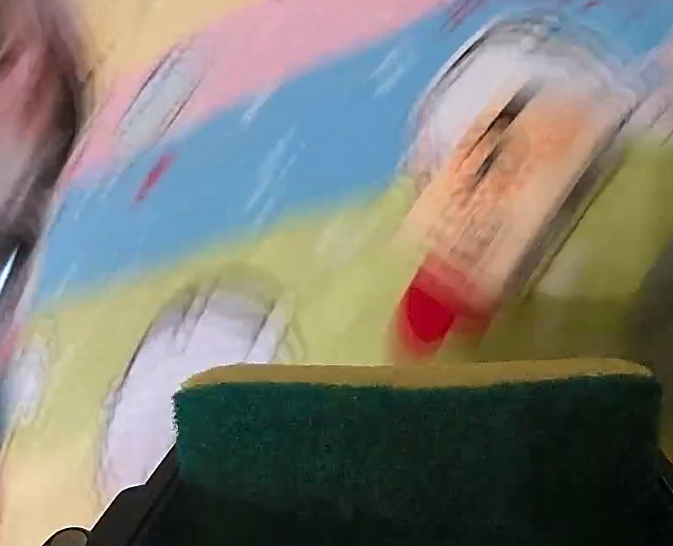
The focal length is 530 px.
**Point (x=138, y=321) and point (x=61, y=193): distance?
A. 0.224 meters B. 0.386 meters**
A

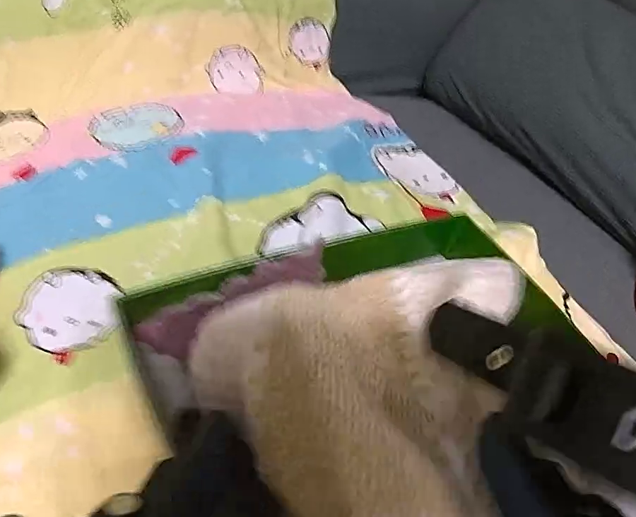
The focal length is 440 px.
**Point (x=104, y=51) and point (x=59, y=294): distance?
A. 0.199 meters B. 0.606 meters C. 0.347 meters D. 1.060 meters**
C

